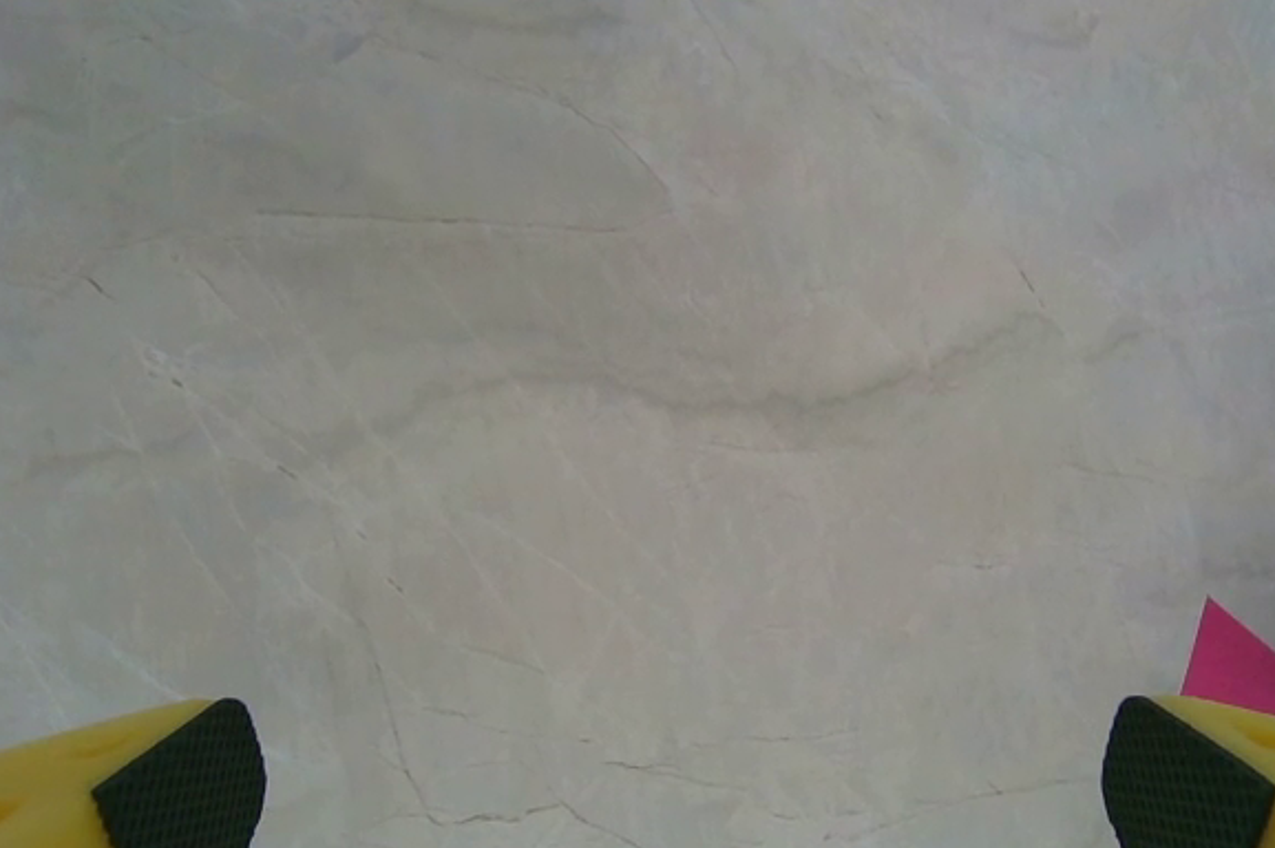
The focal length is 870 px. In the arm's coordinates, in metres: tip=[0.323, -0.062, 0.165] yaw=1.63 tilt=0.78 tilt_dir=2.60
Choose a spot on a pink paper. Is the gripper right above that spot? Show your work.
Pink paper: at (1231, 668)
Going straight down, the gripper lands at: (394, 638)
Gap right in the image ≈ 0.359 m
Gap up in the image ≈ -0.030 m
Image right, in the arm's axes = (cos(yaw), sin(yaw)) = (cos(1.63), sin(1.63)) = (-0.059, 0.998)
Image up, in the arm's axes = (-sin(yaw), cos(yaw)) = (-0.998, -0.059)
Move = gap right × image right + gap up × image up = 0.359 × (-0.059, 0.998) + (-0.030) × (-0.998, -0.059) = (0.009, 0.360) m
Target = tip + move = (0.323, -0.062) + (0.009, 0.360) = (0.332, 0.298) m
Distance to move = √(0.009² + 0.360²) = 0.360 m
Lined up (within 0.02 m)? 0.360 ≥ 0.02, so no
